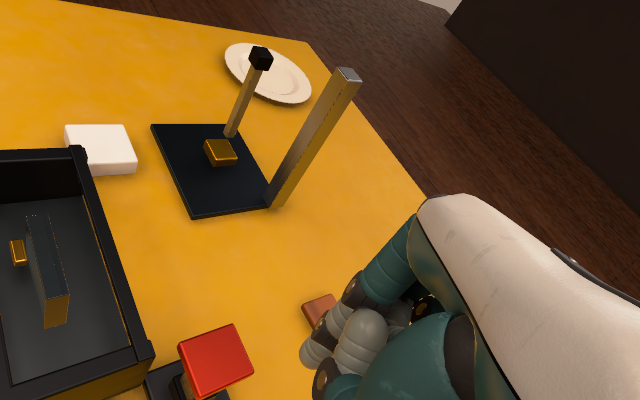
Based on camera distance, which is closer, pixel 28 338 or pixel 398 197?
pixel 28 338

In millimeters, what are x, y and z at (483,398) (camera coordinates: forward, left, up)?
(78, -31, -38)

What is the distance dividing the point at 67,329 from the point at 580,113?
5.126 meters

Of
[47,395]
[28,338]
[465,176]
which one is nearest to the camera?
[47,395]

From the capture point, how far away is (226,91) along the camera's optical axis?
86.3 cm

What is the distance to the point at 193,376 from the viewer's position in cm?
36.0

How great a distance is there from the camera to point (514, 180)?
10.626 ft

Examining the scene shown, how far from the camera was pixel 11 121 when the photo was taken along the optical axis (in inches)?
22.73

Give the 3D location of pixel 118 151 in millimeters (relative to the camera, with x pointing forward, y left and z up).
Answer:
(593, 293, 71)

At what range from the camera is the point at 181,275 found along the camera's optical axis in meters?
0.548

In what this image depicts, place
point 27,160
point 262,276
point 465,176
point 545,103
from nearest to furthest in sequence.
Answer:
point 27,160, point 262,276, point 465,176, point 545,103

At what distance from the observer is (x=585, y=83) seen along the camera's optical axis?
4.324 metres

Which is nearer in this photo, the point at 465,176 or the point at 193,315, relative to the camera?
the point at 193,315

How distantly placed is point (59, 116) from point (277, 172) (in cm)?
34.1

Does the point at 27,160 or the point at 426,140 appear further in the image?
the point at 426,140

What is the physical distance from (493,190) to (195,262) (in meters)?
2.779

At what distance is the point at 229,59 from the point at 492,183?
2.572 meters

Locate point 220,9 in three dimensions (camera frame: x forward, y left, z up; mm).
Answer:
(2777, 678, 1299)

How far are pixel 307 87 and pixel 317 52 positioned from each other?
221.5 centimetres

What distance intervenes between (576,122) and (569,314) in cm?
522.0

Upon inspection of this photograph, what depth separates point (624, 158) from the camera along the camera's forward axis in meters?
4.150

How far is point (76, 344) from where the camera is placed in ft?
1.413

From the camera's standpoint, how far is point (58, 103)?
63.6cm
